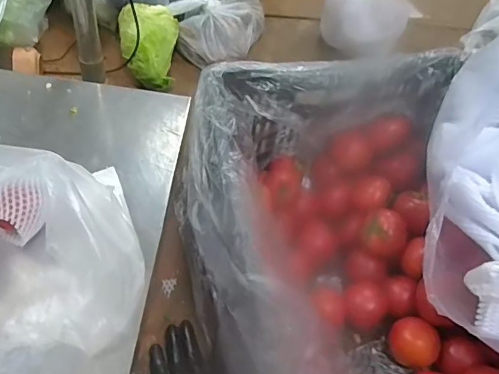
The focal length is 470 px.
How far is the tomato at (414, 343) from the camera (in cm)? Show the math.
Endpoints: (387, 342), (441, 342)
Real size ~ 7.3 cm
Size in pixels = 441 - 387 = 54 px
Distance = focal length * real size / size in pixels = 470 * 7.3 / 54 = 63.5 cm
